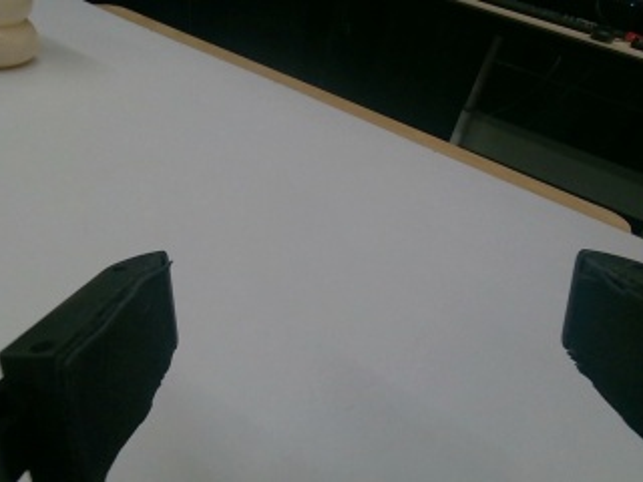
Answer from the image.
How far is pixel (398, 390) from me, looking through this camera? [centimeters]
19.8
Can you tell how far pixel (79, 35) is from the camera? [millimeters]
482
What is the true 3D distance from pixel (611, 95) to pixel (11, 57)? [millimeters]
1739
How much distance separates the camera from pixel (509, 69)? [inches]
61.7
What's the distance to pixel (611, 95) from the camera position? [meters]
1.497
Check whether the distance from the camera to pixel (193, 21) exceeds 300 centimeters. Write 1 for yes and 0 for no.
0
